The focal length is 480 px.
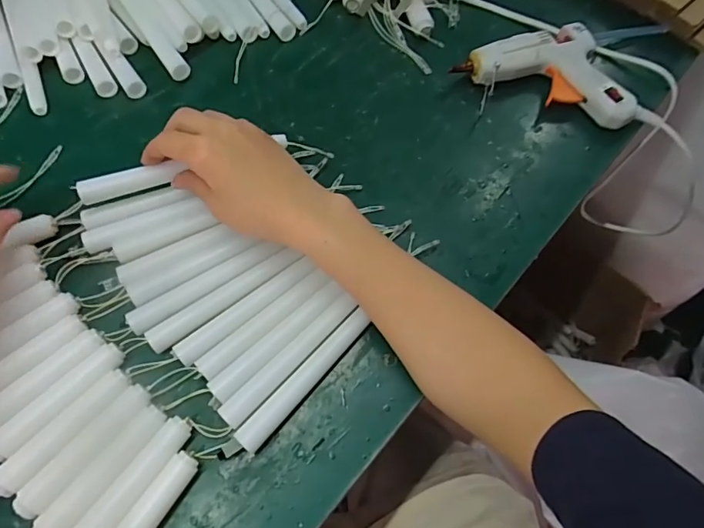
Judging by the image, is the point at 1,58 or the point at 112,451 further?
the point at 1,58

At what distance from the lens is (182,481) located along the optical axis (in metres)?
0.286

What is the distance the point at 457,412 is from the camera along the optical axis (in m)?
0.290

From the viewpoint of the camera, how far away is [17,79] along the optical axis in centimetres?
41.0

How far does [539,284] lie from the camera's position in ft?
3.386

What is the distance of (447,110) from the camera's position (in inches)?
16.27

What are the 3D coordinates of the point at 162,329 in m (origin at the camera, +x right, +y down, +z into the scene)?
(-0.127, 0.044, 0.320)

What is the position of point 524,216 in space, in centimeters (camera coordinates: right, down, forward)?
(13.2, -3.6, 36.6)

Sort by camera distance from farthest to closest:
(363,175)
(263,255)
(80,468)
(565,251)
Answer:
(565,251) → (363,175) → (263,255) → (80,468)

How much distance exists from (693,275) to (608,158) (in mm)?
602

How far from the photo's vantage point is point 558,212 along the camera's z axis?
14.37 inches

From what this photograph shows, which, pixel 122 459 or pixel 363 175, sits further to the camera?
pixel 363 175

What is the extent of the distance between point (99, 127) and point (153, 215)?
0.112 m

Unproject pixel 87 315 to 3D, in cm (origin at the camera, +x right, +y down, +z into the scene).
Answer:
(-18.2, 3.6, 32.9)

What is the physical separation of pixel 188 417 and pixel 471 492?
1.028ft

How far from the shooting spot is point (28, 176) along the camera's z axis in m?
0.379

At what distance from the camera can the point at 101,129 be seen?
1.337 ft

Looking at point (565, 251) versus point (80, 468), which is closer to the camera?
point (80, 468)

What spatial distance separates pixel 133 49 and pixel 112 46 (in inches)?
1.08

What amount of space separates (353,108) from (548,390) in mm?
273

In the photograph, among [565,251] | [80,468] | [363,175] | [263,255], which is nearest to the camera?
[80,468]

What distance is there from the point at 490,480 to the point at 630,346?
0.468 m

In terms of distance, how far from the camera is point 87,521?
0.893 ft
